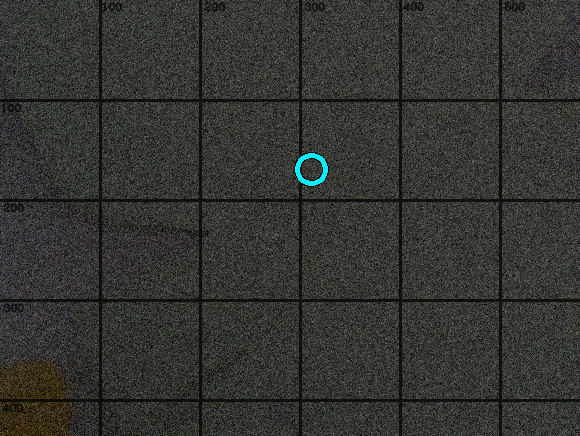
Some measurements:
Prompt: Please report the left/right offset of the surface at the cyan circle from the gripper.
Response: 0.8 centimeters to the left

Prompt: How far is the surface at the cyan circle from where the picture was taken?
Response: 20.6 centimeters

